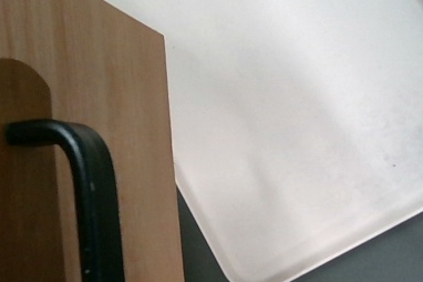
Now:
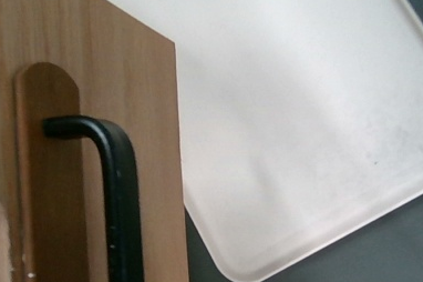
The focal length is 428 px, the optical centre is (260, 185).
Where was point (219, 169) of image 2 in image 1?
[226, 171]
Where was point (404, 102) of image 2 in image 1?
out of view
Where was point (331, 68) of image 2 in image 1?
[346, 64]
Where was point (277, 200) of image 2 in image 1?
[287, 205]
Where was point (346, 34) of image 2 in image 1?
[361, 28]
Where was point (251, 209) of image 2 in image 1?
[260, 214]
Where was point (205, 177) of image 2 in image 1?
[210, 180]
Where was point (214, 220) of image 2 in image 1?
[220, 225]
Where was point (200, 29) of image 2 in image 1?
[205, 22]
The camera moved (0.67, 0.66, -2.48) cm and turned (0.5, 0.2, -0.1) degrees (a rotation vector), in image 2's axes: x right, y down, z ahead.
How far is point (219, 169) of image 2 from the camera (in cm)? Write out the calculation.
Match in image 1: (226, 171)
Lens distortion: small
Corrected for the turn = (226, 171) rotated by (-0.5, -0.2, 0.1) degrees = (225, 175)
Shift in x = 225 - 219 = 6 px, too small to triangulate
Estimated depth ≈ 42.5 cm
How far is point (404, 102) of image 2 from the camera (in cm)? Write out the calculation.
Match in image 1: out of view, so can't triangulate
Estimated depth ≈ 36.7 cm
